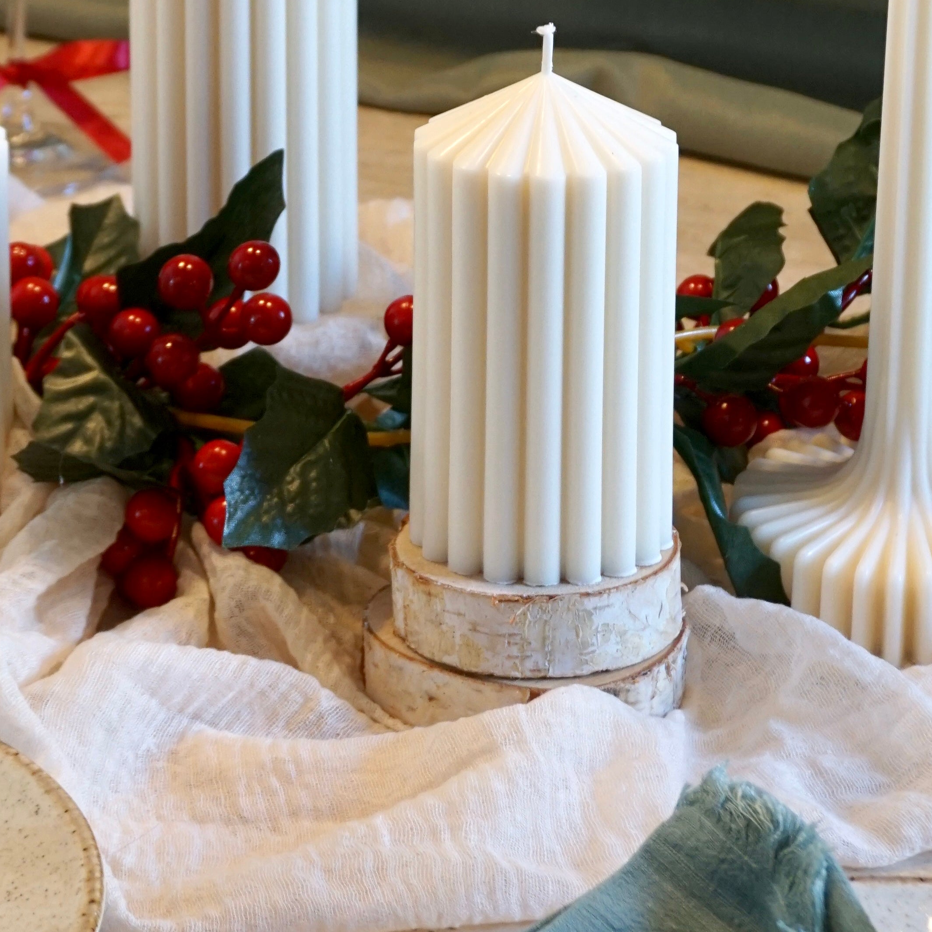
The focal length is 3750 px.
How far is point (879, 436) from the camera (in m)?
0.96
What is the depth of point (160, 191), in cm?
104.0
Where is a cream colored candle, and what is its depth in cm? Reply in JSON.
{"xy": [909, 474], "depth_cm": 95.8}
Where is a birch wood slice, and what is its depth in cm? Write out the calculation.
Position in the image: (477, 693)
Edges: (365, 672), (683, 686)
Size in the image = √((683 - 365)² + (686 - 672)²) = 318 px
Actual size ≈ 7.8 cm
Depth = focal length × actual size / size in the image = 3750 × 7.8 / 318 = 92.0 cm
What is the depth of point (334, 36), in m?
1.03
